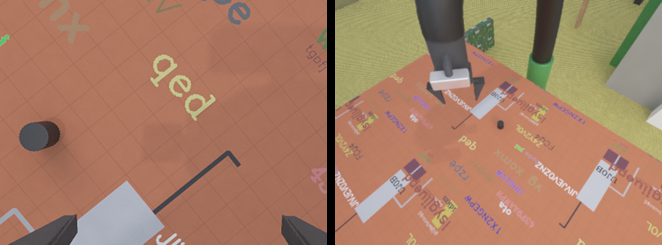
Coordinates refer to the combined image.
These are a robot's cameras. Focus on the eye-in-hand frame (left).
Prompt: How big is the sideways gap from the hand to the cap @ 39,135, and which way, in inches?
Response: Left 3.7 in

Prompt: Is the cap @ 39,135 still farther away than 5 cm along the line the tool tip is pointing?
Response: Yes

